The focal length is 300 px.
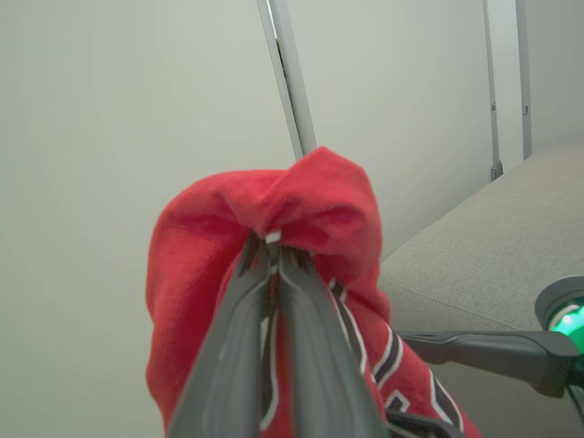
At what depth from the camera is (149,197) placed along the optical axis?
1.825 feet

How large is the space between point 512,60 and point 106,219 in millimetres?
1555

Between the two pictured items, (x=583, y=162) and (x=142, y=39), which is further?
(x=583, y=162)

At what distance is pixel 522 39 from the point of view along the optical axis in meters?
1.130

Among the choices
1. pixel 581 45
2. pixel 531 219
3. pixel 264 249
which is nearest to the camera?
pixel 264 249

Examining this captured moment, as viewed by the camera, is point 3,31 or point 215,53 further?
point 215,53

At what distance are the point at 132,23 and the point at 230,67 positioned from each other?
0.637ft

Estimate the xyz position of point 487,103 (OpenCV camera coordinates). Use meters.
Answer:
(0.880, -0.519, 1.323)

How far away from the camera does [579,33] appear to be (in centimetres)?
98.5

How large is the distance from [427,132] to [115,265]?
1.056 metres

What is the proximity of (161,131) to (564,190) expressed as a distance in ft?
2.830

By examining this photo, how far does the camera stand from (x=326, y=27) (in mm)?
743

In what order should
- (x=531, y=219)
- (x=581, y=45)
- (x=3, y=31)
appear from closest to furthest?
(x=3, y=31)
(x=531, y=219)
(x=581, y=45)

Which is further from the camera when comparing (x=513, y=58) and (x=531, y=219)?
(x=513, y=58)

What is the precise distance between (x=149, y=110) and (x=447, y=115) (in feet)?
3.508

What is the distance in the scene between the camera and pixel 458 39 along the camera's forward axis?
1.111 m

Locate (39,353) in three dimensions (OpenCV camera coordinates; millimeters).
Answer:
(-431, 231, 482)

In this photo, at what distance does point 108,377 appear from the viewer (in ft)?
1.822

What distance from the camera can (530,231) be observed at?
1.789 feet

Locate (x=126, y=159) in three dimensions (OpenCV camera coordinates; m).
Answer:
(-0.301, -0.108, 0.523)

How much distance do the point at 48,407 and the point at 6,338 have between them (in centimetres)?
15.1

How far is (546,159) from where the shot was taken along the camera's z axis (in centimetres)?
86.9

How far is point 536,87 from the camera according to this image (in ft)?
3.807
